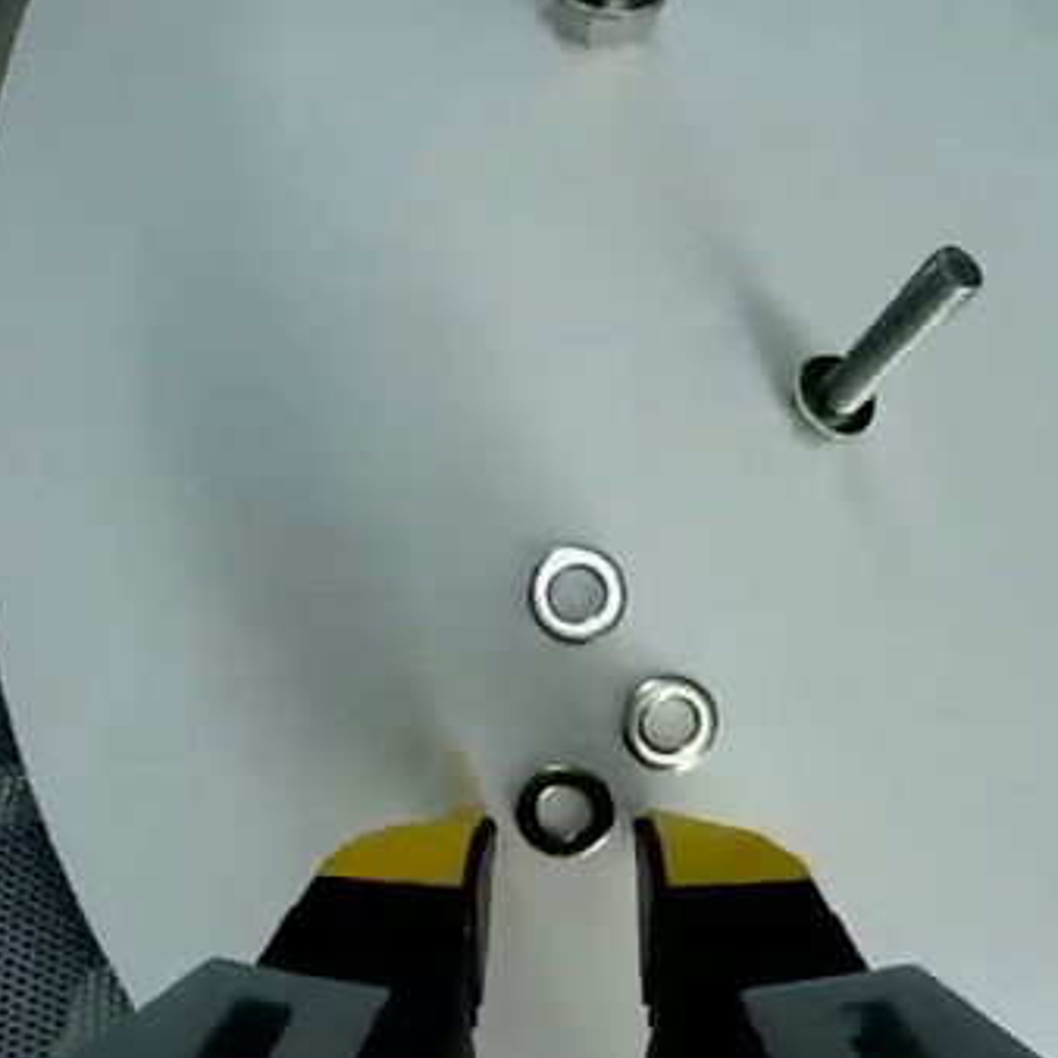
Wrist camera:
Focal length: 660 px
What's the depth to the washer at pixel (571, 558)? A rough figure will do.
Around 0.13m.

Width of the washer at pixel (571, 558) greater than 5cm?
No.

